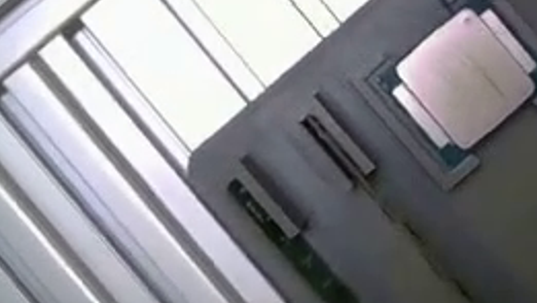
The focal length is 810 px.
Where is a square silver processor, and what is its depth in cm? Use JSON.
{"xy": [463, 77], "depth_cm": 30.5}
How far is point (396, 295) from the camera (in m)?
0.32
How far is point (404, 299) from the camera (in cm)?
31.7
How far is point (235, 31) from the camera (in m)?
0.33
